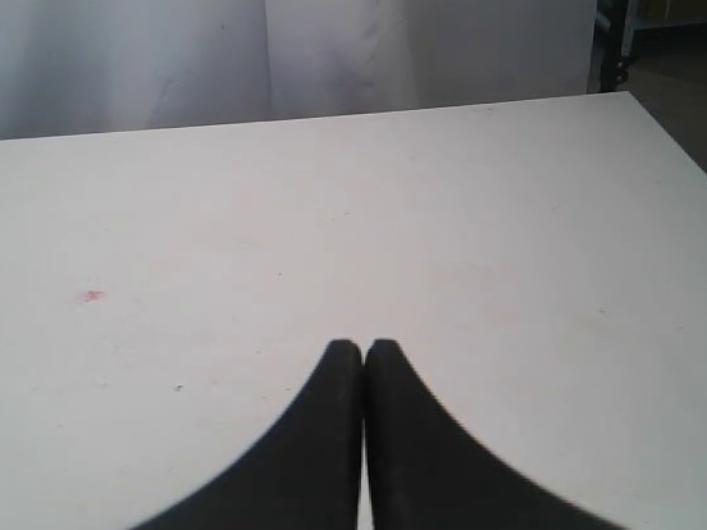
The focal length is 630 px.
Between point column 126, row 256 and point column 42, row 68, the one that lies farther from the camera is point column 42, row 68.
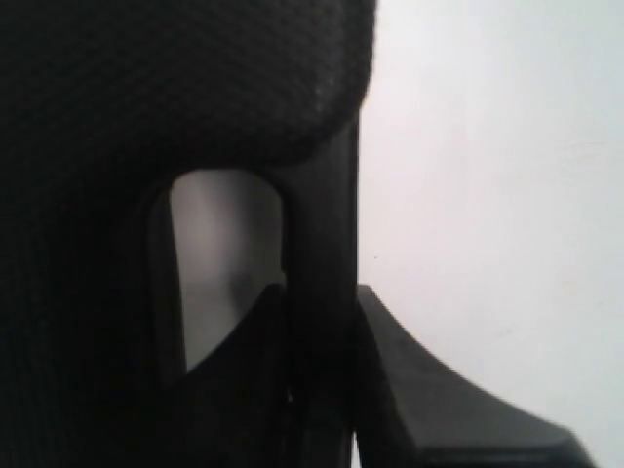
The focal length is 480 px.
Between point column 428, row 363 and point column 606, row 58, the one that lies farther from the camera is point column 606, row 58.
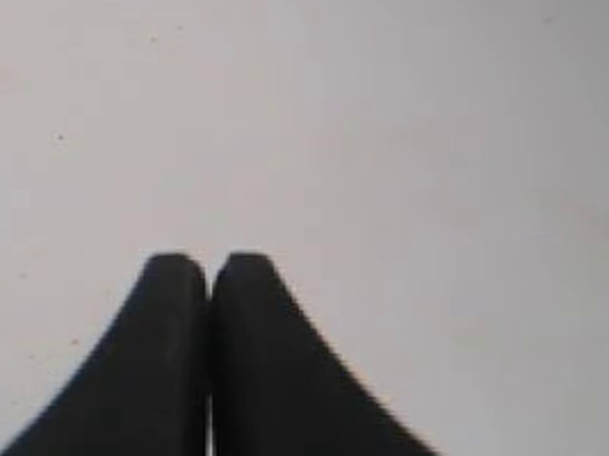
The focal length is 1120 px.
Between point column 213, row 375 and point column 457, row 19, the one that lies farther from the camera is point column 457, row 19.
